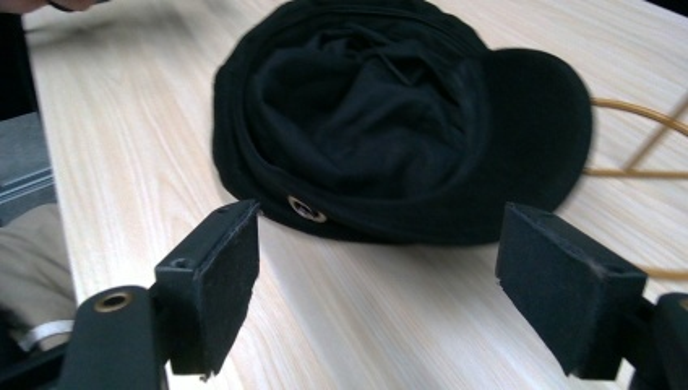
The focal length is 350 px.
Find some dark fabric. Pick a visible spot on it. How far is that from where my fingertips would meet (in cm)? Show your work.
Where the fingertips would meet: at (371, 215), depth ~ 11.2 cm
Dark fabric: at (393, 124), depth ~ 24.6 cm
Forward = object depth - fingertip depth = 24.6 - 11.2 = 13.4 cm
Right of the fingertips ~ 2.6 cm
Down from the fingertips ~ -5.5 cm
Distance = sqrt(forward**2 + right**2 + down**2) = sqrt(13.4**2 + 2.6**2 + (-5.5)**2) = 14.7 cm
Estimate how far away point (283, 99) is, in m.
0.236
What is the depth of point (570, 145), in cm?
17.8
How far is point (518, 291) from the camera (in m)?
0.091
